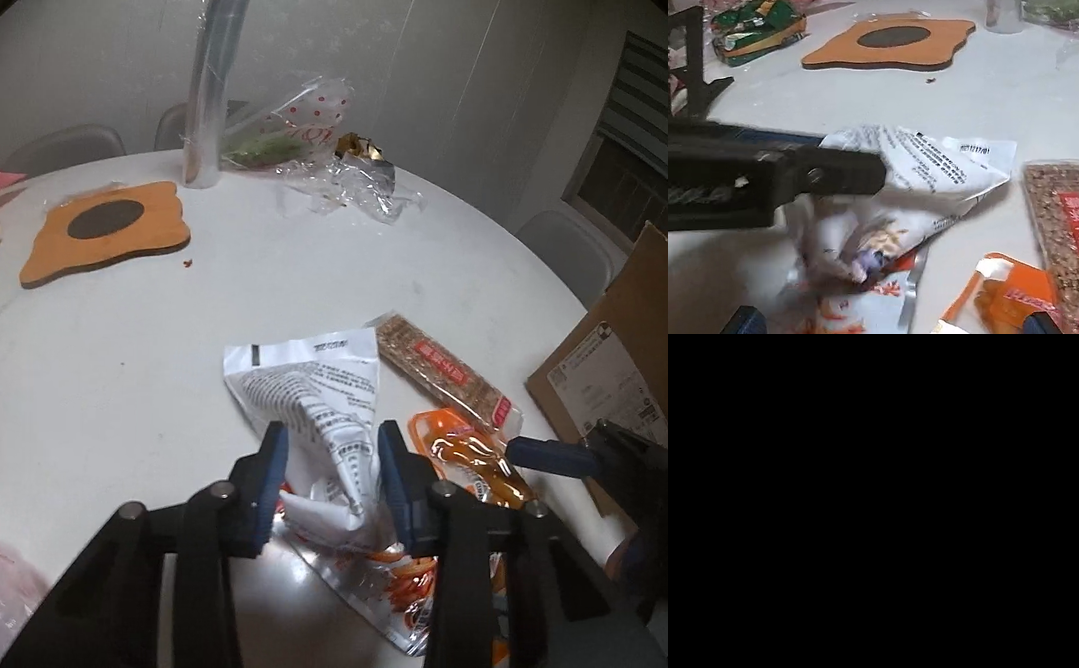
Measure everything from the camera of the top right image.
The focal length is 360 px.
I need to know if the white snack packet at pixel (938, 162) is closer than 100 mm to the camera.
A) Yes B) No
B
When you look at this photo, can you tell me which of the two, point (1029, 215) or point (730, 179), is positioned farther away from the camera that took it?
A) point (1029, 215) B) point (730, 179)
A
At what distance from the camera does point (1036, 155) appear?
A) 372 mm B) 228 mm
B
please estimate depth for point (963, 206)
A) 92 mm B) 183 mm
B
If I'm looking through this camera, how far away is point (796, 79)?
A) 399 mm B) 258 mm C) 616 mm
A
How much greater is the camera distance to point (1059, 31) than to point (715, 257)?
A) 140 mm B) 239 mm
B
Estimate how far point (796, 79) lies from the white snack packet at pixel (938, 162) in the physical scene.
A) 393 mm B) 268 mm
B
